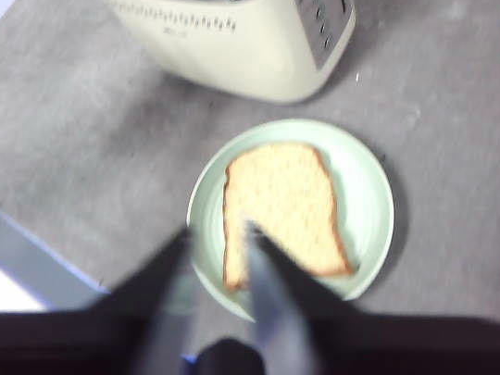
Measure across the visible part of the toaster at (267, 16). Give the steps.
True span: about 25.9 cm
Edges: (118, 16), (355, 16)
Span in pixels = 355 - 118 = 237 px
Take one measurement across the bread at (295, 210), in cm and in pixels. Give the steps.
True span: about 11.1 cm
Edges: (224, 220), (335, 205)
Span in pixels = sqrt((335 - 224)^2 + (220 - 205)^2) = 112 px
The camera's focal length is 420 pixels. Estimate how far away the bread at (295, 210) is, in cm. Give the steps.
Distance from the camera = focal length * true span / span in pixels = 420 * 11.1 / 112 = 41.6 cm
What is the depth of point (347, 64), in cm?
47.7
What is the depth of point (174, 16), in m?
0.397
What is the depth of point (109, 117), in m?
0.589
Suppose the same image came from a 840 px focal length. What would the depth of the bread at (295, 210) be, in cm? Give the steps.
Distance from the camera = focal length * true span / span in pixels = 840 * 11.1 / 112 = 83.2 cm
